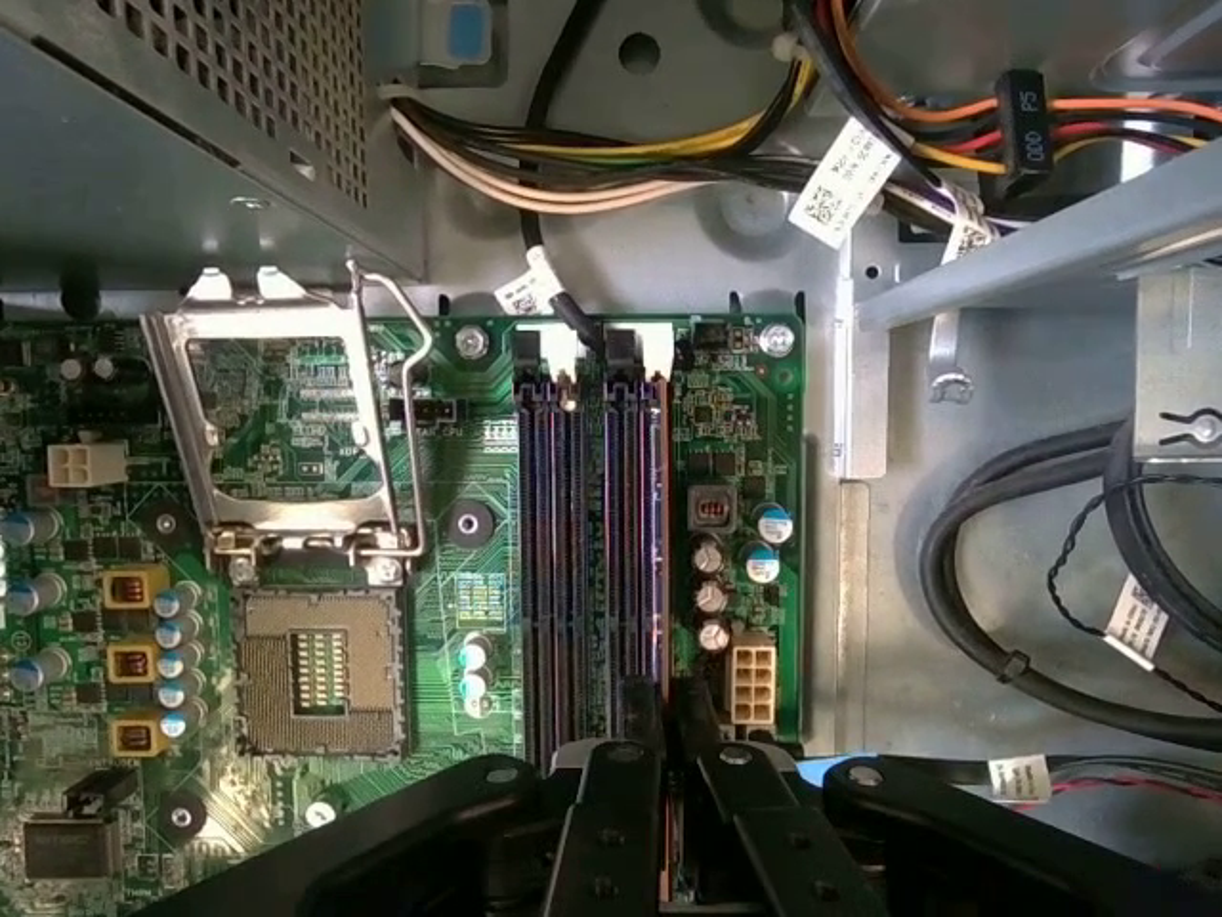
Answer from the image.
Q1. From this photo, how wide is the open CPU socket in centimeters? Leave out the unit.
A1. 3.9

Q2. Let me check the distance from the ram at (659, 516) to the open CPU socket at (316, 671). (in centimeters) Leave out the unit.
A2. 9.4

